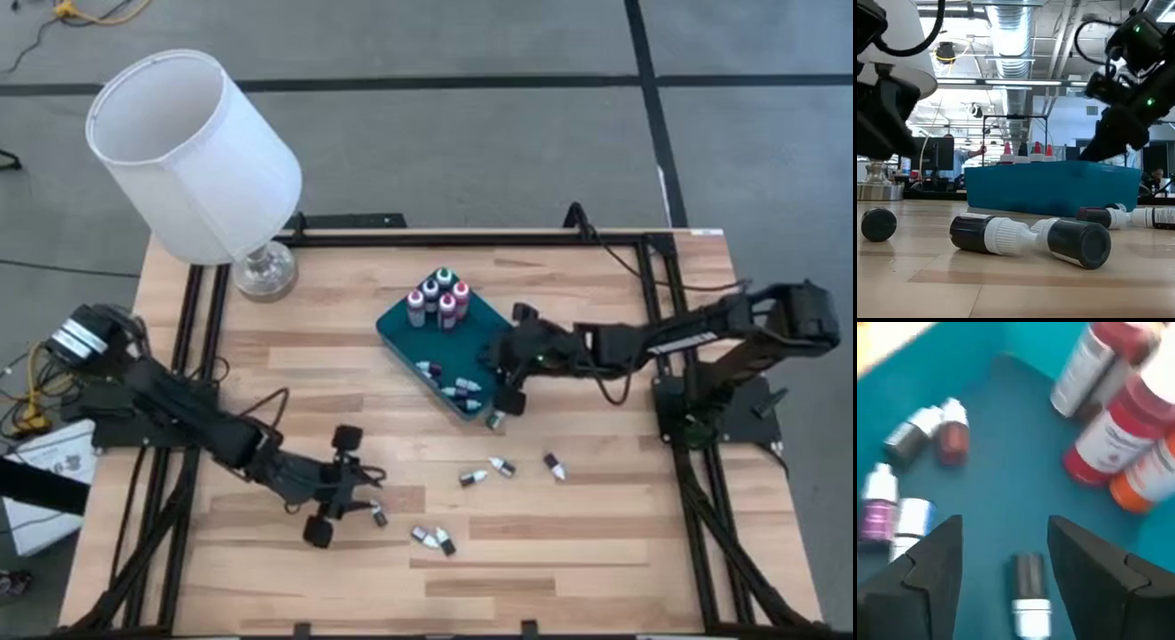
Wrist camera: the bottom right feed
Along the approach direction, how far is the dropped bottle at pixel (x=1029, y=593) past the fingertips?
I'd say 27 millimetres.

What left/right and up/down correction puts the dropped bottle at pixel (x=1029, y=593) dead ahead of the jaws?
Needs 16 millimetres right and 55 millimetres down to point at the dropped bottle at pixel (x=1029, y=593).

